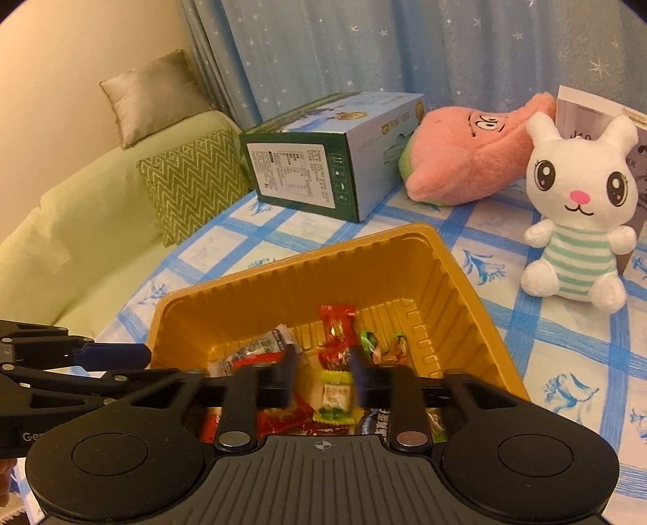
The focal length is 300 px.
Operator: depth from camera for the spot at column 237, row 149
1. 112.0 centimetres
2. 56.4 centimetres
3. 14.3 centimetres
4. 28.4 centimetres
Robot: 1.
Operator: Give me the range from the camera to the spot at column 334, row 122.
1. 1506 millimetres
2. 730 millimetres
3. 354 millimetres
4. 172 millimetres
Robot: 3.
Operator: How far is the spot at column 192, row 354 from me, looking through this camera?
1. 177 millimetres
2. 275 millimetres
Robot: 2.
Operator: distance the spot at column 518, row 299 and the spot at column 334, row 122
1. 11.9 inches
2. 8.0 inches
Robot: 1.
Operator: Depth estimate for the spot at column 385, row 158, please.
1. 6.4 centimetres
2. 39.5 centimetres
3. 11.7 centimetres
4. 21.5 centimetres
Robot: 2.
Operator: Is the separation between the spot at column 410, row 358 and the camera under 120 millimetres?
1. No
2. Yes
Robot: 1.
